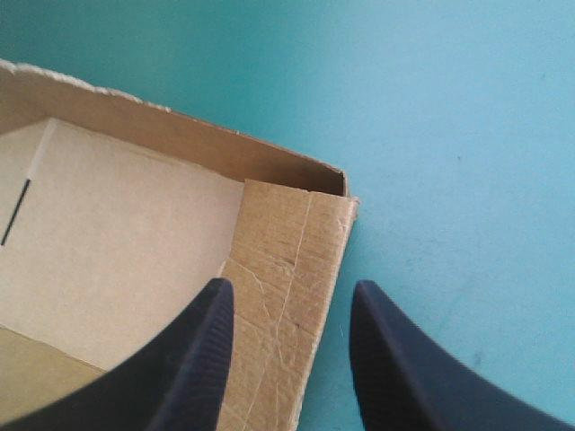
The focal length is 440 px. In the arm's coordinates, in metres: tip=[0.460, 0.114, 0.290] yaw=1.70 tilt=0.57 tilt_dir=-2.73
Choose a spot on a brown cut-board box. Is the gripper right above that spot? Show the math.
Brown cut-board box: at (150, 201)
Where the gripper would land: (322, 297)
Offset right in the picture ≈ -0.151 m
Offset up in the picture ≈ 0.068 m
Picture right, in the arm's axes = (cos(yaw), sin(yaw)) = (cos(1.70), sin(1.70)) = (-0.129, 0.992)
Picture up, in the arm's axes = (-sin(yaw), cos(yaw)) = (-0.992, -0.129)
Move = offset right × picture right + offset up × picture up = -0.151 × (-0.129, 0.992) + 0.068 × (-0.992, -0.129) = (-0.048, -0.159) m
Target = tip + move = (0.460, 0.114) + (-0.048, -0.159) = (0.412, -0.045) m
Distance to move = √((-0.048)² + (-0.159)²) = 0.166 m
Lined up (within 0.02 m)? 0.166 ≥ 0.02, so no
